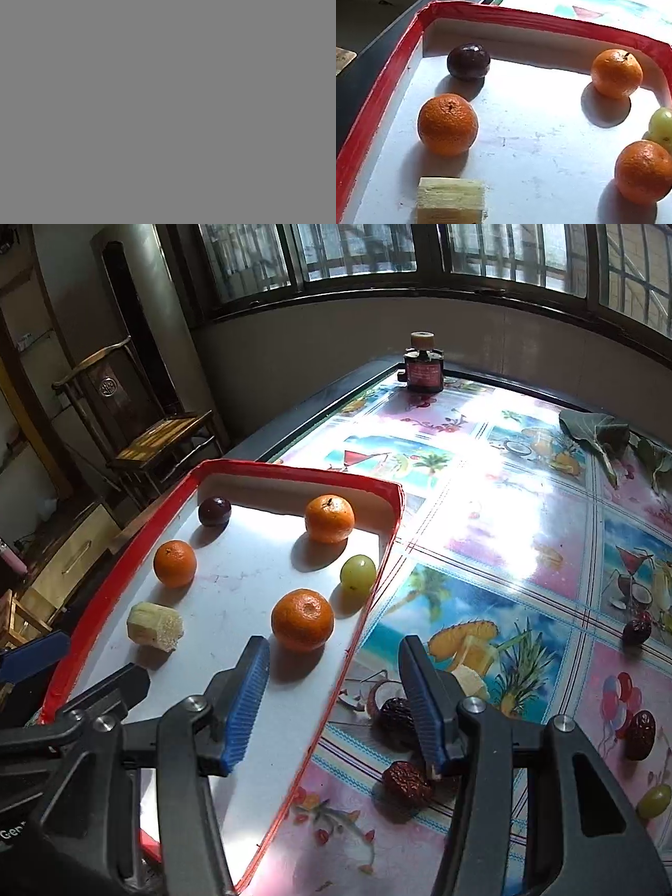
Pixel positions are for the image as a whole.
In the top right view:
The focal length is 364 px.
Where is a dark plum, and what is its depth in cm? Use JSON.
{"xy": [468, 60], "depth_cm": 24.3}
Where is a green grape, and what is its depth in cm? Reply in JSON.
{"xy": [664, 124], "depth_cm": 22.8}
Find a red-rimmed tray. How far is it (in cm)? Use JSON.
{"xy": [343, 182], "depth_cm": 18.6}
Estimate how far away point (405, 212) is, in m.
0.200
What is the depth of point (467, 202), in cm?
17.6
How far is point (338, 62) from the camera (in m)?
0.701
